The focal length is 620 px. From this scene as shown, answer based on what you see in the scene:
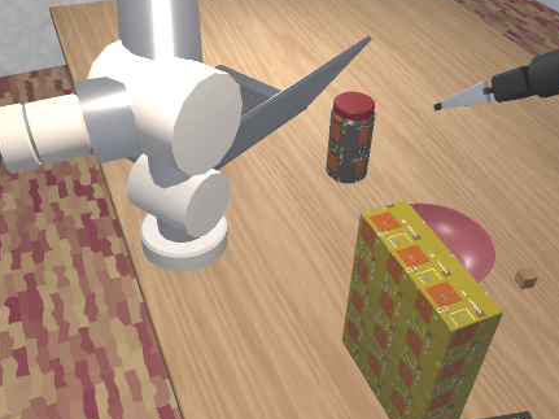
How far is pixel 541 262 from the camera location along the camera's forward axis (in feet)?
2.97

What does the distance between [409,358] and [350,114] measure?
0.44 m

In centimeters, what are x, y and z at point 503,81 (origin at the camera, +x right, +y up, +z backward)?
(32.5, 18.6, -89.7)

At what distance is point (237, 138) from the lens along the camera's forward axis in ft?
3.04

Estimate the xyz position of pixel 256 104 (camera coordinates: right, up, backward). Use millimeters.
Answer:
(-43, 198, -1193)

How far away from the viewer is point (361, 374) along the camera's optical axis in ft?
2.47

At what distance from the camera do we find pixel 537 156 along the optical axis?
111.0 centimetres

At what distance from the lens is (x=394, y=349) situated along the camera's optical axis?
0.65 meters

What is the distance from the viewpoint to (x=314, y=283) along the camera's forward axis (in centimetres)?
86.6

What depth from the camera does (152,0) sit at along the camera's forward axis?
548 millimetres

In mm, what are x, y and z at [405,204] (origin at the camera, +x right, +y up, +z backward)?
(134, 5, -657)

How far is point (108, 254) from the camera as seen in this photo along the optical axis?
2043 mm

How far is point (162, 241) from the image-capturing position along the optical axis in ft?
2.87
